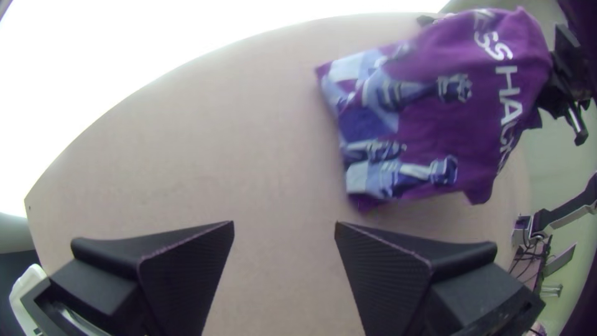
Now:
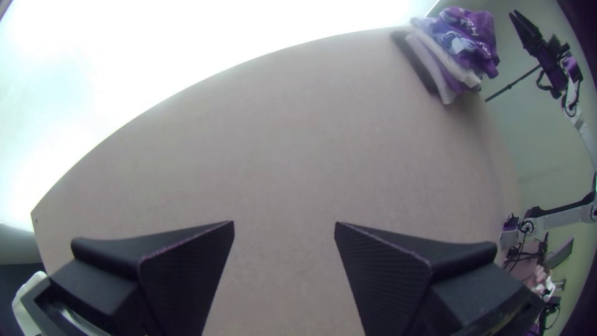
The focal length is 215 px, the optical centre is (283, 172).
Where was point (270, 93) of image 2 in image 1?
[297, 67]
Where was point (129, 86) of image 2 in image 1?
[131, 58]
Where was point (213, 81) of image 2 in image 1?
[230, 50]
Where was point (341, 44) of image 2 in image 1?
[367, 23]
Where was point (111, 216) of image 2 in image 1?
[108, 207]
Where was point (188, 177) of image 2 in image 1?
[201, 161]
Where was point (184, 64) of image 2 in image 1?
[196, 32]
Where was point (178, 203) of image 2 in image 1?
[189, 191]
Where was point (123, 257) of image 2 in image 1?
on the gripper
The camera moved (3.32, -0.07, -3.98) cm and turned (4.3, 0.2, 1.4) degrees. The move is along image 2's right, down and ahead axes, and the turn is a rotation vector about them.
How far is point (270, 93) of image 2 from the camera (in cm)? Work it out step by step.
In image 1: (297, 67)
Lens distortion: too large to triangulate
Depth ≈ 30.7 cm
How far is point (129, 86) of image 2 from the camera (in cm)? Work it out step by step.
In image 1: (131, 58)
Lens distortion: too large to triangulate
Depth ≈ 27.6 cm
